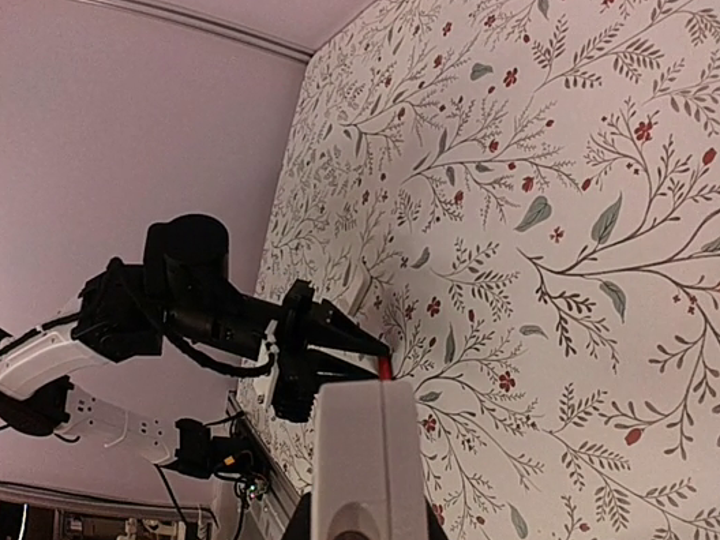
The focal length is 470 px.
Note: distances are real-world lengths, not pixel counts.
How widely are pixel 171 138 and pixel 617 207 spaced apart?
0.820 meters

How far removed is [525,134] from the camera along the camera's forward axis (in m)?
0.320

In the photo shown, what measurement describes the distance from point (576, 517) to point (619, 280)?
138 mm

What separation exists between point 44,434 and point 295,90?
0.802 m

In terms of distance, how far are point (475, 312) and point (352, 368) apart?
14.7cm

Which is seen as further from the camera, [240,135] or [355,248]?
[240,135]

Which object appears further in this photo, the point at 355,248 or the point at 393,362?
the point at 355,248

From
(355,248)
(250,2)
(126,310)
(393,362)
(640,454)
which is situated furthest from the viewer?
(250,2)

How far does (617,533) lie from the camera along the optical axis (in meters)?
0.195

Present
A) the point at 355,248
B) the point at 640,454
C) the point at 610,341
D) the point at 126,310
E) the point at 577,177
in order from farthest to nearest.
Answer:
the point at 355,248 > the point at 126,310 > the point at 577,177 > the point at 610,341 > the point at 640,454

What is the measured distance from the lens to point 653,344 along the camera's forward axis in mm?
207

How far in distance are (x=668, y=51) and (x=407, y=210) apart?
0.284 metres

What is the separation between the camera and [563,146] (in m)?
0.285

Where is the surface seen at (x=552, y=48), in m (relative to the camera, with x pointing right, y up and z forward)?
(0.145, 0.167, 0.303)

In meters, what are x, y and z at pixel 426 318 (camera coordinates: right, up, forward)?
(0.056, -0.041, 0.390)

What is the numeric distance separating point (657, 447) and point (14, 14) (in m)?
1.132

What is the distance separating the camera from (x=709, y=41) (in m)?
0.189

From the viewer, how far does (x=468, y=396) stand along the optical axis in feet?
1.065

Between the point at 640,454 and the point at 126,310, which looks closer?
the point at 640,454

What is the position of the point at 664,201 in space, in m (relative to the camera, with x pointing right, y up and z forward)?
(0.165, 0.037, 0.213)

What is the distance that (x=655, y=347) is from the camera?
0.206 m

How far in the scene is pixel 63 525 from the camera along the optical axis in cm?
89.5

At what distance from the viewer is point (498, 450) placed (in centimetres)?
28.8
